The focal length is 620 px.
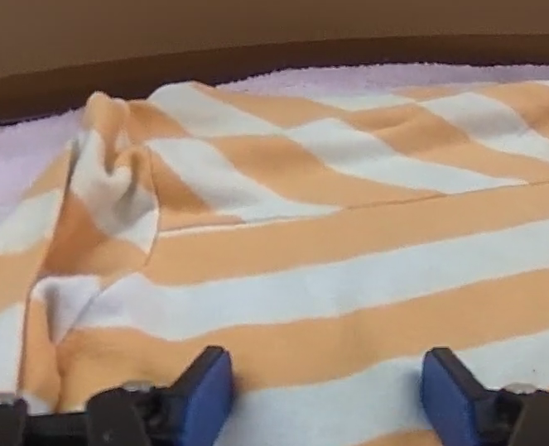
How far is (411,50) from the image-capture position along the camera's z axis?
1.140 ft

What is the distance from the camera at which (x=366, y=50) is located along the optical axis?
1.126 feet

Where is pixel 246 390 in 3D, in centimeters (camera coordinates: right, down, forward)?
(-0.8, 4.5, 16.4)

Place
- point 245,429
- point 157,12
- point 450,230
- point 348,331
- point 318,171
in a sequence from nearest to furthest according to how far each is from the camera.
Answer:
1. point 245,429
2. point 348,331
3. point 450,230
4. point 318,171
5. point 157,12

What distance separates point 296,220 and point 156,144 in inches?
2.64

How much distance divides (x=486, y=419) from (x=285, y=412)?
65 millimetres

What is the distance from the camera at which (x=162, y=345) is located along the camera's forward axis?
177 mm

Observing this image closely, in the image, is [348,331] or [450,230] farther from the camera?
[450,230]

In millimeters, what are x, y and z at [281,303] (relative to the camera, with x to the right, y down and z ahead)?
(2, 25, 190)

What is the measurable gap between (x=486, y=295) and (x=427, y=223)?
0.135 feet

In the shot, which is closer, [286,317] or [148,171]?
[286,317]

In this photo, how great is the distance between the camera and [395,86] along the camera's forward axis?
314 millimetres

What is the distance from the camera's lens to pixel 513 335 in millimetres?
171

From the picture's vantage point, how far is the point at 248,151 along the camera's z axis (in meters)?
0.248

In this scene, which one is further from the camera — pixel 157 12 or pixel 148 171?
pixel 157 12

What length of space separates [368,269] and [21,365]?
0.366 feet

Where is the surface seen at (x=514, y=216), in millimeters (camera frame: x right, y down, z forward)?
(88, -2, 216)

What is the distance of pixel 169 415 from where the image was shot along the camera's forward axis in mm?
111

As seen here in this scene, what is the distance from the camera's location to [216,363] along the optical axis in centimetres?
14.3

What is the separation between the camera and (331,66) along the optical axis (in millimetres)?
347

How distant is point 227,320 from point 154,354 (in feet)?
0.082

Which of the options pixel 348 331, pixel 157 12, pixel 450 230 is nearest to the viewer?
pixel 348 331

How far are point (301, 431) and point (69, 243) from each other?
0.331 ft
